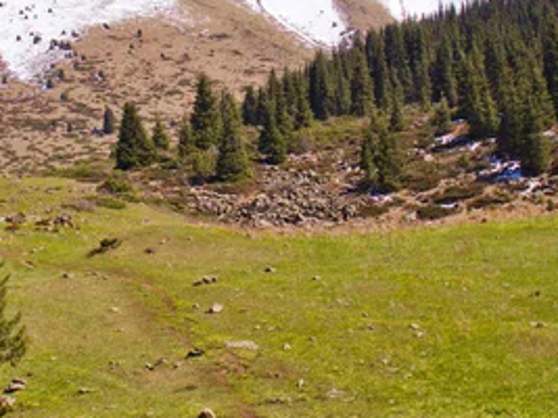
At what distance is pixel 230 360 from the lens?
1980 cm

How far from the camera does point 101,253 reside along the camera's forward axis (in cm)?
3385

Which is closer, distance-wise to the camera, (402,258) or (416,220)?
(402,258)

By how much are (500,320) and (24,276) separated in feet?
60.9

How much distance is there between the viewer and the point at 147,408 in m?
17.2

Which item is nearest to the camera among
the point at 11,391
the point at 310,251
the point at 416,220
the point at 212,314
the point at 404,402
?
the point at 404,402

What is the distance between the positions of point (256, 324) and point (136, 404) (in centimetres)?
559

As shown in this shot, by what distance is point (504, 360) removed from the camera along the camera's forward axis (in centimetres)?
1751

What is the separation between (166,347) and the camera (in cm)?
2156

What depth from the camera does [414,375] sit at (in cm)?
1756

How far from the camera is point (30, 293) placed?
27018 millimetres

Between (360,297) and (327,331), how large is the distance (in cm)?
300

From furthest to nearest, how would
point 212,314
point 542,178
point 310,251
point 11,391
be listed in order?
1. point 542,178
2. point 310,251
3. point 212,314
4. point 11,391

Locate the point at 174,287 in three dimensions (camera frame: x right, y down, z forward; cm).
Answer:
(-397, 293, 2772)

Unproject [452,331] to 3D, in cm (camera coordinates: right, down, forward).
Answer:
(433, 306, 1973)

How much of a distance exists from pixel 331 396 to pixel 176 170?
5882 centimetres

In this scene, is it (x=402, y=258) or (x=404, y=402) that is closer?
(x=404, y=402)

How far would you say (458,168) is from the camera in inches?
2939

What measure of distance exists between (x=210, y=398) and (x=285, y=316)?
5619 millimetres

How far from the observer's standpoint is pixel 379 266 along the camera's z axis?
89.2 ft

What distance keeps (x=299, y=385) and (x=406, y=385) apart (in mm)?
2419

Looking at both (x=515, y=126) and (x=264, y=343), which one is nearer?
(x=264, y=343)

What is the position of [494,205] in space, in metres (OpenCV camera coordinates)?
(15.46, -0.35, 56.01)
